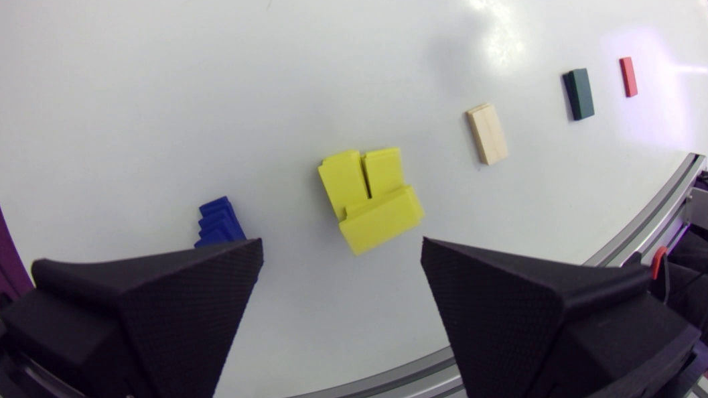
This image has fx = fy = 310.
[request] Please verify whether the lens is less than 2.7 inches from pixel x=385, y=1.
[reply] no
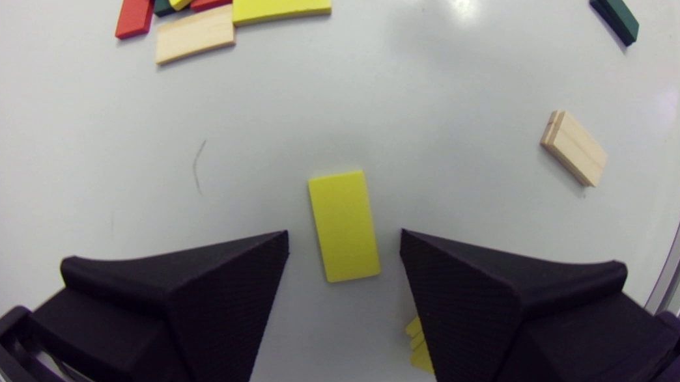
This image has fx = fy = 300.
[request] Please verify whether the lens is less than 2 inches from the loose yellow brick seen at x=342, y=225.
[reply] no
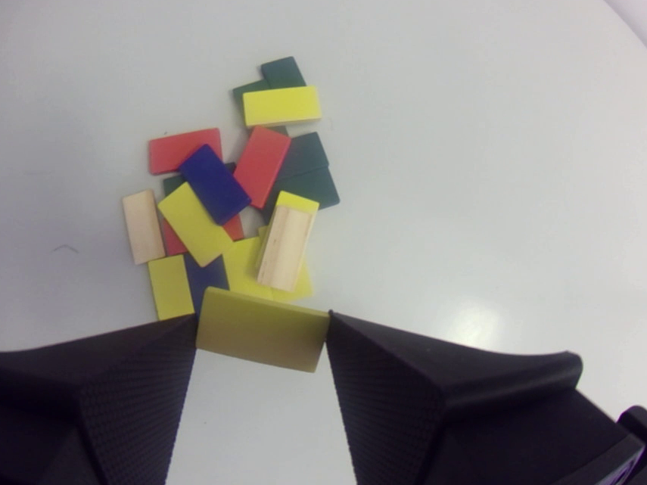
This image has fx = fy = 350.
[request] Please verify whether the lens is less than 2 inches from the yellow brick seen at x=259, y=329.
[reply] no
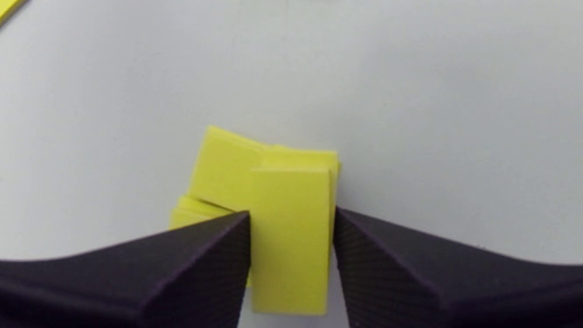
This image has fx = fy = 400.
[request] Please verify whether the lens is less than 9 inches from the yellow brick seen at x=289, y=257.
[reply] yes
